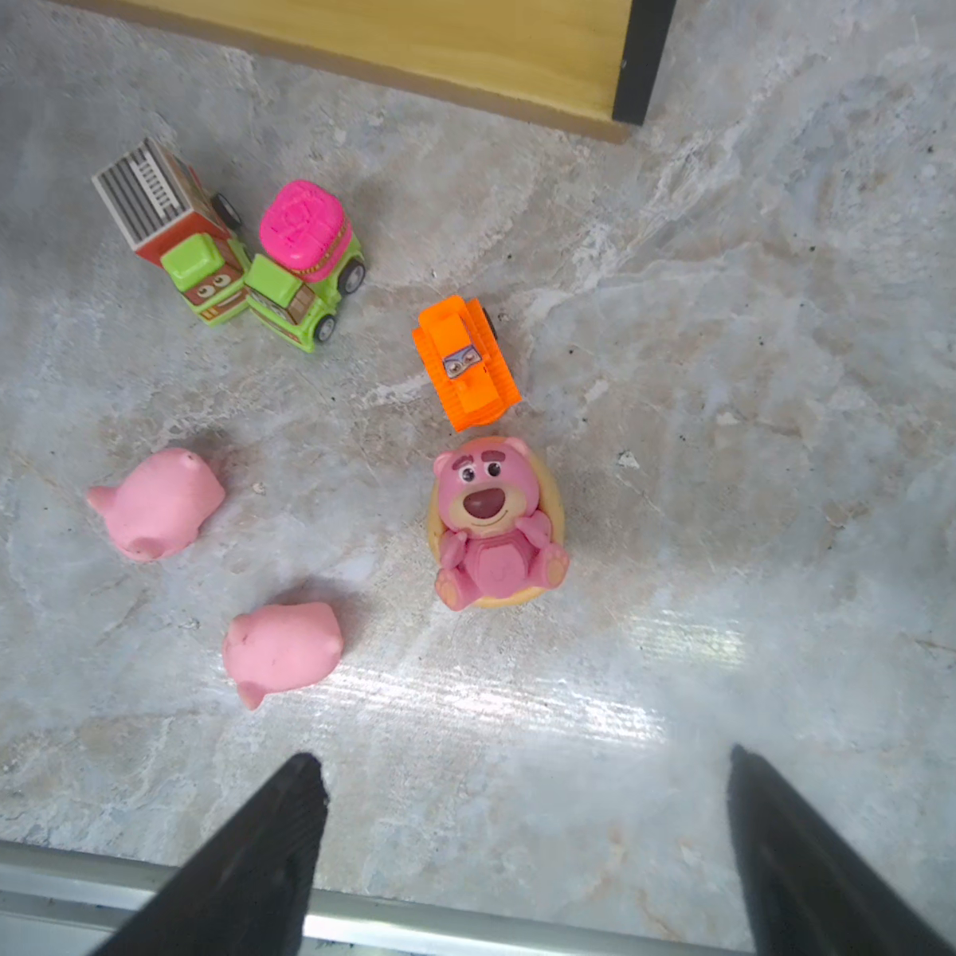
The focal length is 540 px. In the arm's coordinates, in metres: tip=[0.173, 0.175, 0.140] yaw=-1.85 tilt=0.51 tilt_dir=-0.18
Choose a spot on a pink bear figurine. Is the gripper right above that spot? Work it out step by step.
Pink bear figurine: pixel (493, 526)
Going straight down, the gripper lands at: (538, 619)
Error right in the image: about -0.014 m
Error up in the image: about 0.038 m
Image right, in the arm's axes = (cos(yaw), sin(yaw)) = (cos(-1.85), sin(-1.85)) = (-0.276, -0.961)
Image up, in the arm's axes = (-sin(yaw), cos(yaw)) = (0.961, -0.276)
Move = error right * image right + error up * image up = -0.014 * (-0.276, -0.961) + 0.038 * (0.961, -0.276) = (0.040, 0.003) m
Target = tip + move = (0.173, 0.175) + (0.040, 0.003) = (0.213, 0.178) m
Length of the move = sqrt(0.040^2 + 0.003^2) = 0.040 m
Lined up (within 0.02 m)? 0.040 >= 0.02, so no
